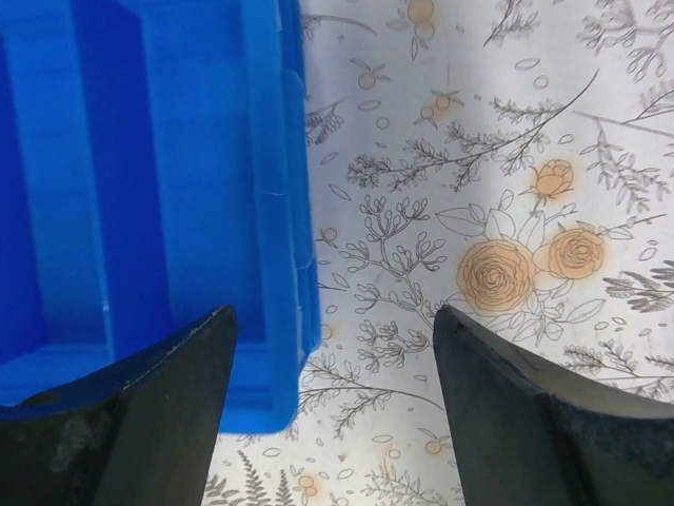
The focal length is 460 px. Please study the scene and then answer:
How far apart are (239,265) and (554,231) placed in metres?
0.166

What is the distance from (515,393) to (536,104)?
18.7cm

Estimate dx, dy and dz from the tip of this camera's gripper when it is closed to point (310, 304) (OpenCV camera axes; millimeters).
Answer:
(-12, 6, 81)

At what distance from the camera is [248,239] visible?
0.817ft

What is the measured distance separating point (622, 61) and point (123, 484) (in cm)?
25.9

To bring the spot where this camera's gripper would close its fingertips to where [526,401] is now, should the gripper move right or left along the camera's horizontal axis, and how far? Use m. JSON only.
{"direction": "right", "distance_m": 0.033}

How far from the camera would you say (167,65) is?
0.244 m

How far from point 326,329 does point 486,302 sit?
87 mm

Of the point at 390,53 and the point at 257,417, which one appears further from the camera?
the point at 390,53

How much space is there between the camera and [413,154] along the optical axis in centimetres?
23.6

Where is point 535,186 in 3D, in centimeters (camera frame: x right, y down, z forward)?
(10.0, -3.4, 23.0)

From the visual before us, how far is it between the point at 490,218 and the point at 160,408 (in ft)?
0.628

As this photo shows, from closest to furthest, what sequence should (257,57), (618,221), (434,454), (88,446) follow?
(88,446), (257,57), (618,221), (434,454)

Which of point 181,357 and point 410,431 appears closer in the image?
point 181,357

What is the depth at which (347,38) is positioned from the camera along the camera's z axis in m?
0.233

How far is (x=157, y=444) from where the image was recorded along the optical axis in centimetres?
8.6

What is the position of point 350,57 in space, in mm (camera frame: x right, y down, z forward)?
(7, -100, 234)

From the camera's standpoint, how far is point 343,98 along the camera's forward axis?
0.237m

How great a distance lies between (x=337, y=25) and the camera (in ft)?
0.763

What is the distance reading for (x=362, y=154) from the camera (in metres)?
0.239

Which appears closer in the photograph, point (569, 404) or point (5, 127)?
point (569, 404)

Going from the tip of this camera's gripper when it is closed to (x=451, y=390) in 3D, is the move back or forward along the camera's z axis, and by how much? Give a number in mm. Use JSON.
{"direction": "back", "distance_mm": 24}

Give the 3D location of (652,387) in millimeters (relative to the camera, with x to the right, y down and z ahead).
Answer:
(164, 70, 234)

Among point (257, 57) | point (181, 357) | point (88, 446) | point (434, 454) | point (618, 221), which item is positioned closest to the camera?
point (88, 446)

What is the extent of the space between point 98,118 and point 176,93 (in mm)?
53

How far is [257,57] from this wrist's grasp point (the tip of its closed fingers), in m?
0.098

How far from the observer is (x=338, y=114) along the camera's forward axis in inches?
9.37
